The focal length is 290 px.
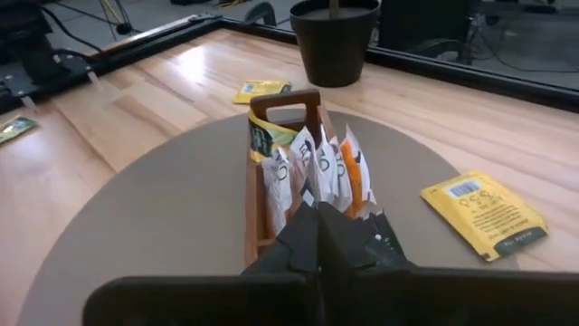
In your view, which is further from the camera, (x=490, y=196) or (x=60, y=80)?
(x=60, y=80)

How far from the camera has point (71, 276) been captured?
238 mm

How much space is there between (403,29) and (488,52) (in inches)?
27.90

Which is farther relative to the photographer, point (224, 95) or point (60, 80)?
point (60, 80)

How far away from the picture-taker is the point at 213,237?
253 mm

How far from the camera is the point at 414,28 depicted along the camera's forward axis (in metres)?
2.119

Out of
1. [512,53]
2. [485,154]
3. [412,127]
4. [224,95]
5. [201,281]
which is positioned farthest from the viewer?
[512,53]

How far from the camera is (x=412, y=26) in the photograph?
2116 mm

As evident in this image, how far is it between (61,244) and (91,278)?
5.8 cm

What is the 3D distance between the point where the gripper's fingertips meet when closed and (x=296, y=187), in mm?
83

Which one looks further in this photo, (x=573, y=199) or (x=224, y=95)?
(x=224, y=95)

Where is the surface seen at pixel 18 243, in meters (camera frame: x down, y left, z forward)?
(0.073, 0.251, 0.272)

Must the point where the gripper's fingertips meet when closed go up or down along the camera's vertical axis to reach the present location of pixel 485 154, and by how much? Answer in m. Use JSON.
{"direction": "up", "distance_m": 0.029}

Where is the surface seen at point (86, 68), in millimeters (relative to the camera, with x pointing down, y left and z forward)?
(-177, 370, 535)

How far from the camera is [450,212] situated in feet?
0.786

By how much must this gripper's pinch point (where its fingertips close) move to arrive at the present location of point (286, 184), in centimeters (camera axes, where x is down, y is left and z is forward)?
(-0.6, 1.1, 8.3)

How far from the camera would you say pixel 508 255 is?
211mm

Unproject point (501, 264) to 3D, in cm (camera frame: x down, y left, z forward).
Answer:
(7.1, -15.2, 20.7)

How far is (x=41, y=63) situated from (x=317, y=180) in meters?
0.572

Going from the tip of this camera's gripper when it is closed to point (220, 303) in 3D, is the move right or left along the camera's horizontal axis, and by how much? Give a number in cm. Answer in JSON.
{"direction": "left", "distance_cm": 1.9}

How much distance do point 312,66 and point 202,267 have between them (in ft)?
1.003

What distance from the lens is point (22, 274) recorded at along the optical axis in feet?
0.805

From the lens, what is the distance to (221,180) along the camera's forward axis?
30.5 centimetres

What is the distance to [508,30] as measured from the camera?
247.6 cm

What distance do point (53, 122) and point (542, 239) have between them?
0.602 metres

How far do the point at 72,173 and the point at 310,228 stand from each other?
36.8 cm

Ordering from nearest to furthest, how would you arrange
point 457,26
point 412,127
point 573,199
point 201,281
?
point 201,281
point 573,199
point 412,127
point 457,26
